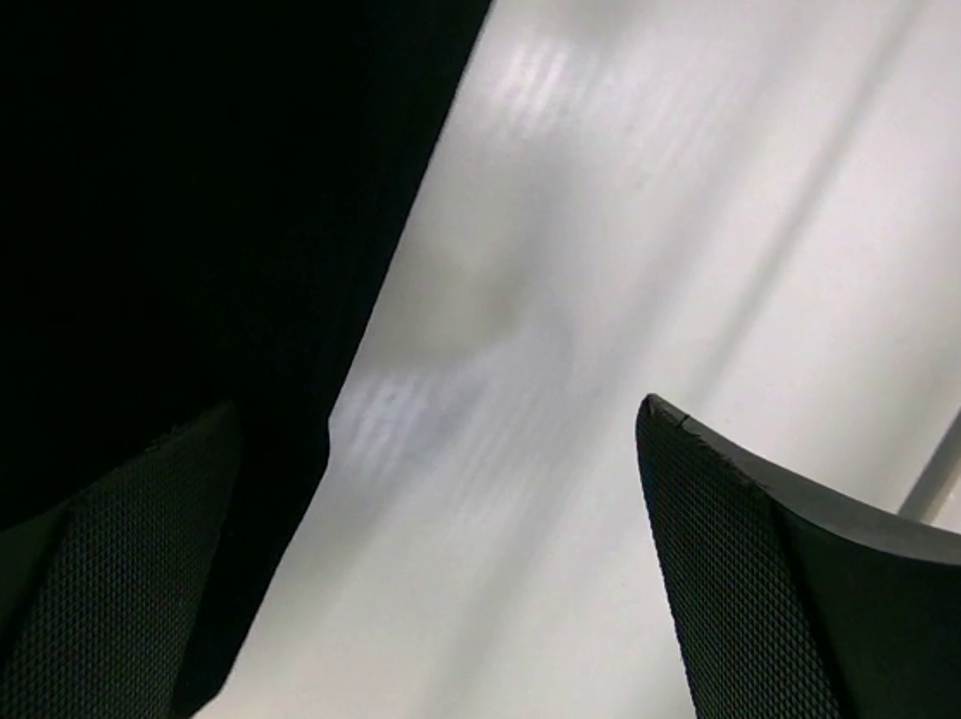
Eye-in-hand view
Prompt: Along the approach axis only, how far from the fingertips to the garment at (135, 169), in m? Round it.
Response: 0.02 metres

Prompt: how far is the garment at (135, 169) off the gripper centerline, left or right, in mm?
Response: 57 millimetres left

